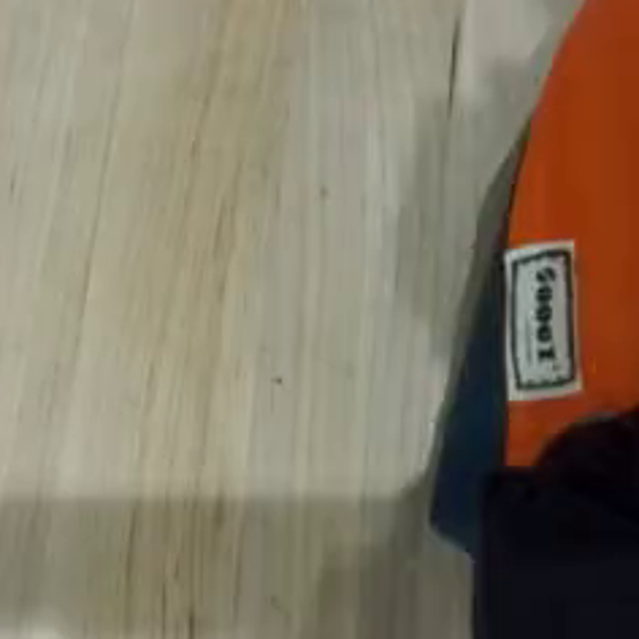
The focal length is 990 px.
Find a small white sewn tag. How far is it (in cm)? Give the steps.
Position in the image: (540, 263)
Opposite edges: (540, 245), (544, 396)
Span in the image = sqrt((544 - 540)^2 + (396 - 245)^2) = 151 px
Real span ≈ 3.3 cm
Depth = focal length * real span / span in the image = 990 * 3.3 / 151 = 21.6 cm
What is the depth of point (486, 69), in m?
0.293
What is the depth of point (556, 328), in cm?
20.6
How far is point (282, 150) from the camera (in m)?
0.274
